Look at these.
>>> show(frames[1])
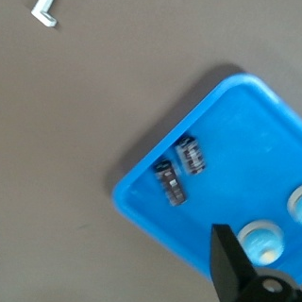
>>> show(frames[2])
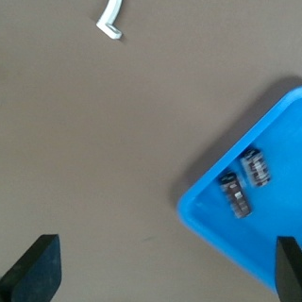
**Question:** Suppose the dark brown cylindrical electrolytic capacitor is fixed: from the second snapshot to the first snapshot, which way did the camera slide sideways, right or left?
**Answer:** right

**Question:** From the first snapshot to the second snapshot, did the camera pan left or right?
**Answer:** left

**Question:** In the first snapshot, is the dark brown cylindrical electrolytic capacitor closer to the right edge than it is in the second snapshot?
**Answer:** no

